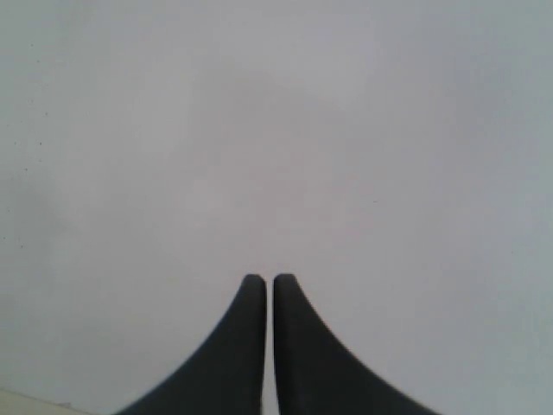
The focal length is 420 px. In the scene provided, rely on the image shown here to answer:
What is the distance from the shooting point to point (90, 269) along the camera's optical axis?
0.725 metres

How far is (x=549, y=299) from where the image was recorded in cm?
70.1

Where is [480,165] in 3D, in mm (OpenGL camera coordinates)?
(323, 37, -676)

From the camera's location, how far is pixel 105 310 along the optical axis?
0.735 m

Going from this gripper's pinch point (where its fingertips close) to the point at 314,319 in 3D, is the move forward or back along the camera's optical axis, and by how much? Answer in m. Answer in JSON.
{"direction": "back", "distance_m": 0.032}

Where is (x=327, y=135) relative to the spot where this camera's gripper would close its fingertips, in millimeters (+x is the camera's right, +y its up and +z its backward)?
(84, 117, -558)

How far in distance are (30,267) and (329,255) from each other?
0.504 m

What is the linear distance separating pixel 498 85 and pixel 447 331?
40.4cm

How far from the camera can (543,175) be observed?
0.675 metres

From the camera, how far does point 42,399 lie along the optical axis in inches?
29.94

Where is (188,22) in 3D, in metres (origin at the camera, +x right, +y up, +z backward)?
(-0.134, 0.257, -0.661)

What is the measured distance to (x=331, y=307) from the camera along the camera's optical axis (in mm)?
717

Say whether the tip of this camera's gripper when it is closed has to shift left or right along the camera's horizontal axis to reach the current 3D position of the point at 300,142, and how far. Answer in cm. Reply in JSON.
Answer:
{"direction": "right", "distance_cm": 4.0}

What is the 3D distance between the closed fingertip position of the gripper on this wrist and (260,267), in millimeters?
603

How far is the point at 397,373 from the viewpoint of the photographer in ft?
2.387

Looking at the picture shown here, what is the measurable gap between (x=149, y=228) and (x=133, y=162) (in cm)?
11.3

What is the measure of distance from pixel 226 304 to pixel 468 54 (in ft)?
1.818

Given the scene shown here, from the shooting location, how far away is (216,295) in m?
0.724

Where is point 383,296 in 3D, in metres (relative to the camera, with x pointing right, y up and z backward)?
(0.179, -0.178, -0.711)

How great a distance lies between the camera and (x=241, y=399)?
0.063 meters

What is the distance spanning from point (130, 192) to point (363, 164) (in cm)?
38.4

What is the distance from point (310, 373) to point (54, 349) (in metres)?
0.818
